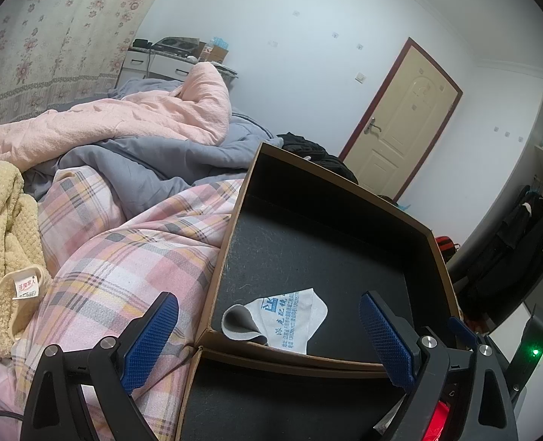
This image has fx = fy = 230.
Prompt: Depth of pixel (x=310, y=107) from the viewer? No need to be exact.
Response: 199 centimetres

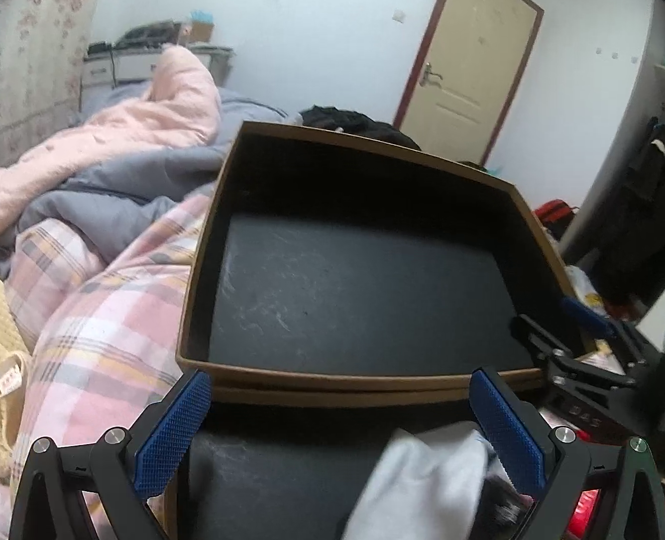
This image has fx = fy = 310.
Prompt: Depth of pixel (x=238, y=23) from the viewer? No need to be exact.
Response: 146 centimetres

